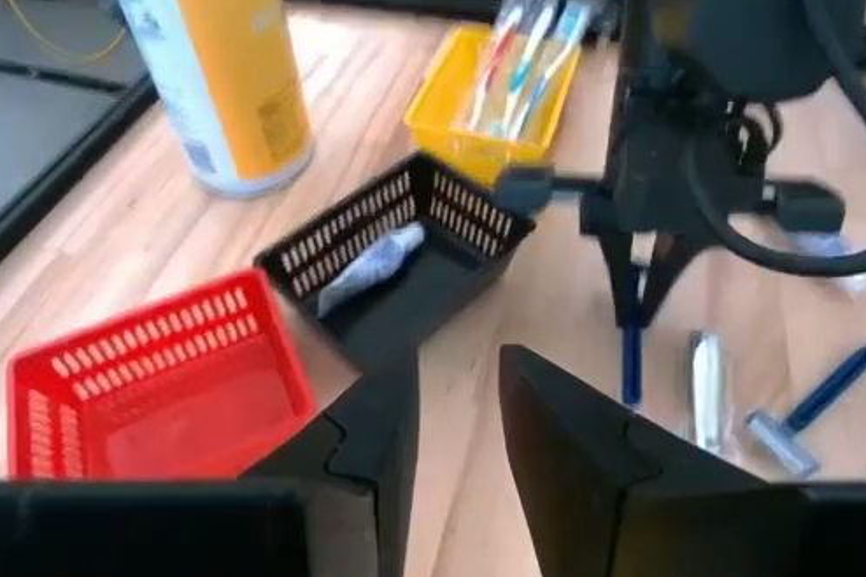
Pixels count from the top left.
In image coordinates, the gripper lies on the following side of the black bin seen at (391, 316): right.
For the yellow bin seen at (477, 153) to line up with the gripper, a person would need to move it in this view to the left.
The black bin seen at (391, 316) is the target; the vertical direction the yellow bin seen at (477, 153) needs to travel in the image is down.
